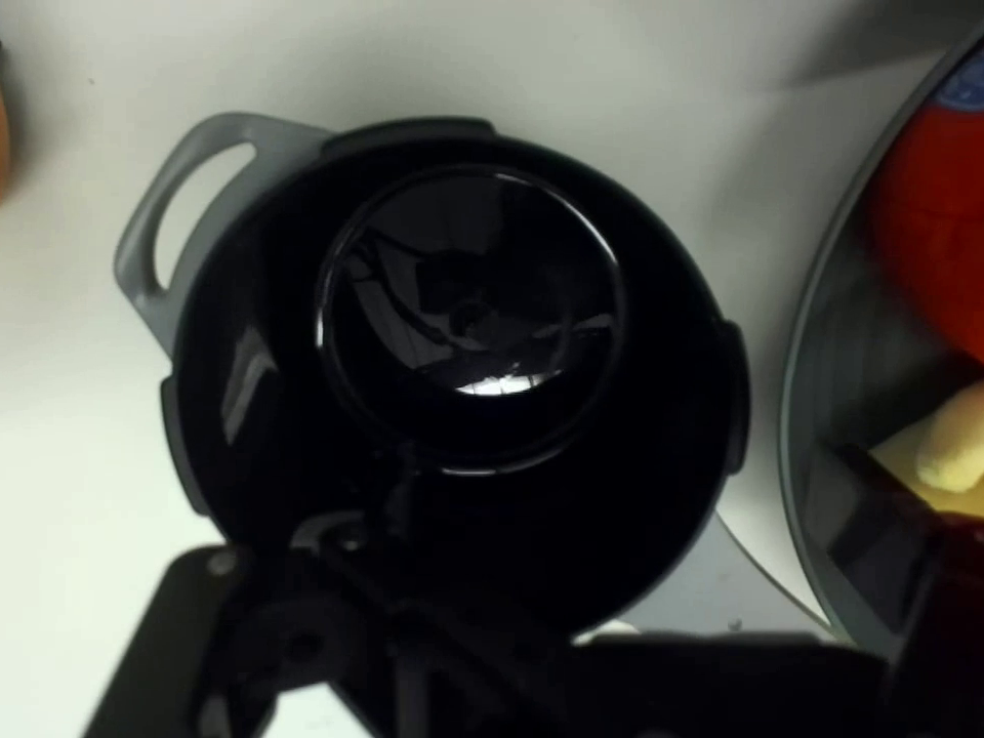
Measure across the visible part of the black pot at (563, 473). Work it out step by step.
True size ≈ 12.8 cm
Opposite edges: (116, 271), (746, 433)
Apparent size = √((746 − 116)² + (433 − 271)²) = 650 px
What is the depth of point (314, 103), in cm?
20.7
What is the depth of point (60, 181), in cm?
21.9
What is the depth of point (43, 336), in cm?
23.6
